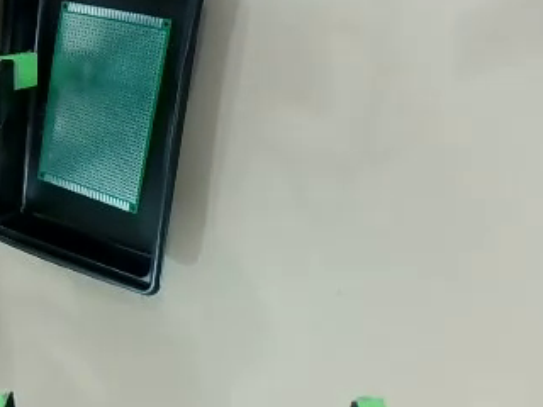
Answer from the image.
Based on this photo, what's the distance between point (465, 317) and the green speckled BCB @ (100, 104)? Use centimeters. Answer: 24.1 centimeters
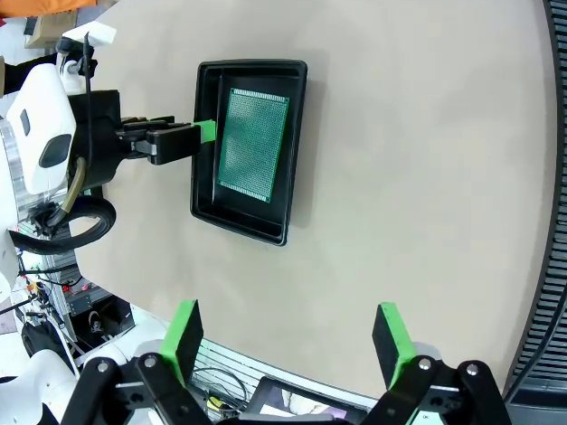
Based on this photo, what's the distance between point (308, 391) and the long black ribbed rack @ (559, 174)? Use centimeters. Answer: 59.0 centimeters
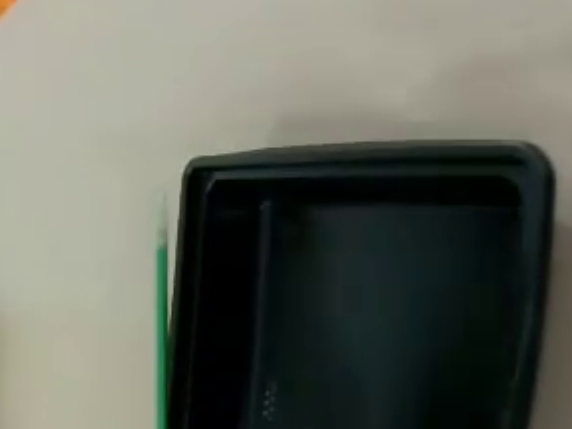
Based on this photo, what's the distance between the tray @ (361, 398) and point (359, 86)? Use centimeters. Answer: 10.2 centimeters
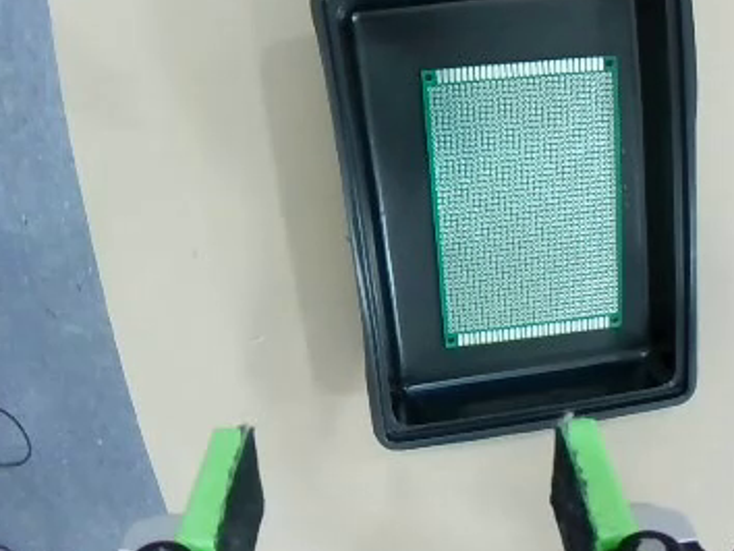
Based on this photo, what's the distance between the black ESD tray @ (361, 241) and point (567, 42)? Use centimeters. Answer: 11.2 centimeters
